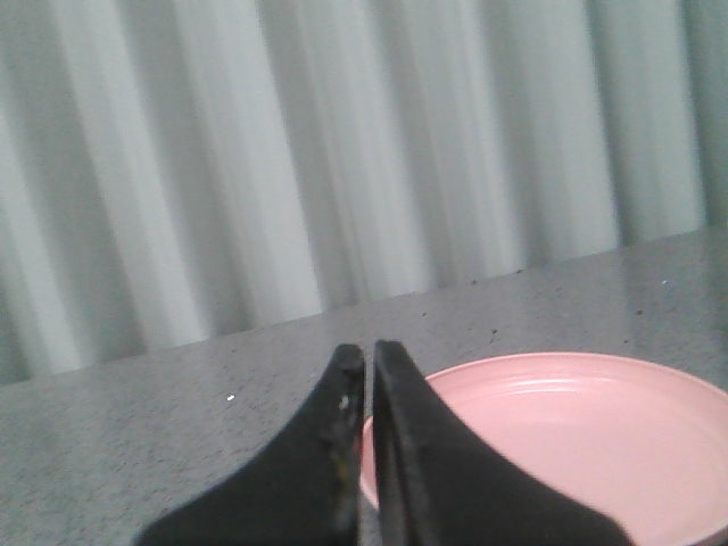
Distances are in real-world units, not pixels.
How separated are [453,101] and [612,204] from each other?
25.8cm

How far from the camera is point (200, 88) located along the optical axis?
0.686 metres

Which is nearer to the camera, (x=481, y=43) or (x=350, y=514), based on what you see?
(x=350, y=514)

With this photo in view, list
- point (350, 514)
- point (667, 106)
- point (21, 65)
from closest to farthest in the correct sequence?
point (350, 514) → point (21, 65) → point (667, 106)

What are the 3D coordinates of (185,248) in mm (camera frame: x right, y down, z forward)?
(-225, -2, 709)

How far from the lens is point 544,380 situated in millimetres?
403

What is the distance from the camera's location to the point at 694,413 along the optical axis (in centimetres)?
31.8

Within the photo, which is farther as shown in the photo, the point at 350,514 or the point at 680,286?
the point at 680,286

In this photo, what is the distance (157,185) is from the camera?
69.2 centimetres

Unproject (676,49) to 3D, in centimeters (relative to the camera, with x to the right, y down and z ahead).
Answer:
(40.5, -26.2, 73.7)

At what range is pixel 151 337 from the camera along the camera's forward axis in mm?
720

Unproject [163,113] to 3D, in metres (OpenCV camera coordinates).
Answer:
(-0.244, -0.166, 0.683)

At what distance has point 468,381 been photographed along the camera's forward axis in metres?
0.410

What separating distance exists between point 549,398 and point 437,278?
37.7 cm

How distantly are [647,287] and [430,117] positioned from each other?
326mm

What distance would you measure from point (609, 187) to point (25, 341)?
0.773 metres

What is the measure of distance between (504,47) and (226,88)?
35.4 cm

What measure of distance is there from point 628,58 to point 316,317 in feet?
1.724

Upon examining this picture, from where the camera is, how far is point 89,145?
67.4 centimetres

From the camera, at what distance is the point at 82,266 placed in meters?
0.691

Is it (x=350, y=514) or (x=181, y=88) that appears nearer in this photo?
(x=350, y=514)

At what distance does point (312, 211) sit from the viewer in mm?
724

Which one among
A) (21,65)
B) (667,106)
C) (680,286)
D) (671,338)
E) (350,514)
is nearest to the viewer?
(350,514)
